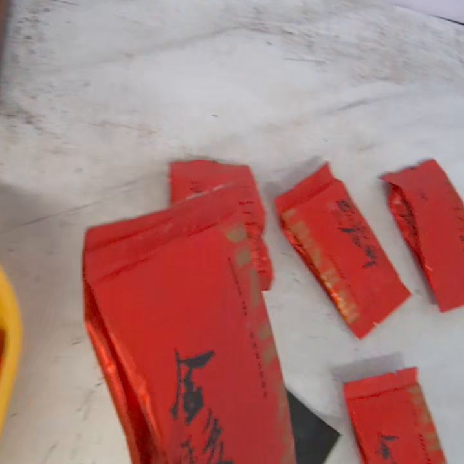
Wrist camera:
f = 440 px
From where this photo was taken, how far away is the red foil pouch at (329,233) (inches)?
11.7 in
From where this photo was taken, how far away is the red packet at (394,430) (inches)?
10.5 in
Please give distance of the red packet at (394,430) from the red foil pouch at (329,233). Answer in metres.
0.122 m
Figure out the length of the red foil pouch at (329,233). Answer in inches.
4.1 in
